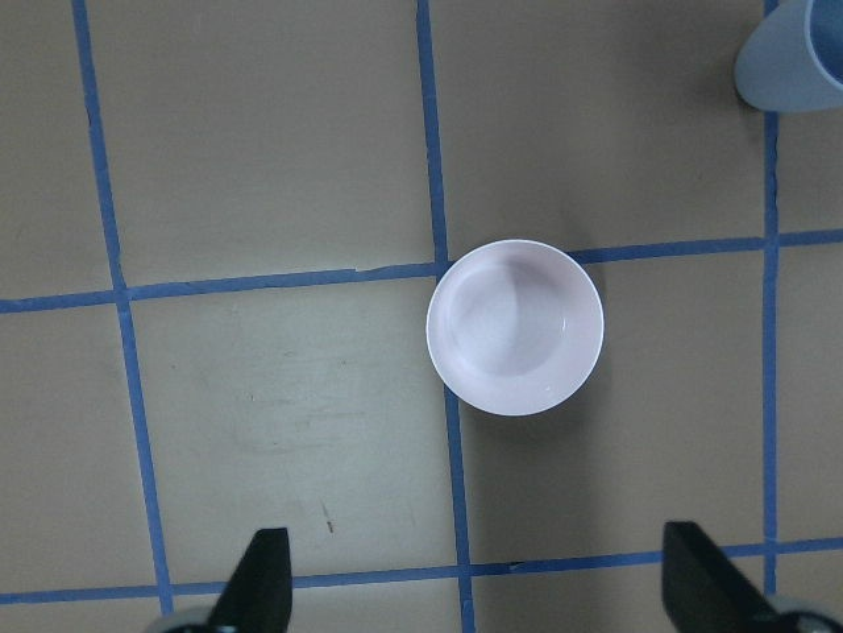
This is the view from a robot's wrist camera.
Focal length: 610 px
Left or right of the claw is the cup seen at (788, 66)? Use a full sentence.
Relative to the gripper, the cup seen at (788, 66) is on the right.
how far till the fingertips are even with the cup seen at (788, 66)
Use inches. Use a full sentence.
The forward distance from the fingertips along the gripper's pointing direction to the cup seen at (788, 66) is 8.7 in.
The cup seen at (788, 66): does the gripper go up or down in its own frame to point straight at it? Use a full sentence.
In the end effector's frame, the vertical direction toward the cup seen at (788, 66) is up.
